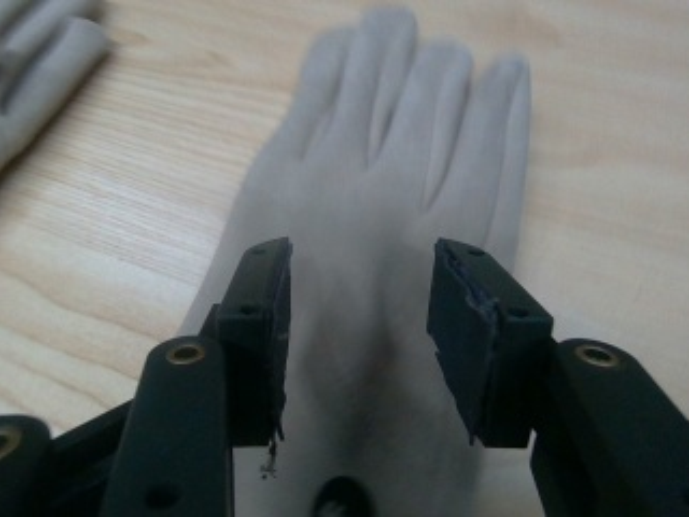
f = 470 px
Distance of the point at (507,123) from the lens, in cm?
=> 15.9 cm
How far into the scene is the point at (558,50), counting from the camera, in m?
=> 0.200 m
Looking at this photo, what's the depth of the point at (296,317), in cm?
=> 10.7 cm
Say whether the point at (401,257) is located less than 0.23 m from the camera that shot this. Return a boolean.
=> True
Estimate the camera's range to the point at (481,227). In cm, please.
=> 12.6 cm
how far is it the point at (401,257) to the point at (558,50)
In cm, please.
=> 14.2 cm
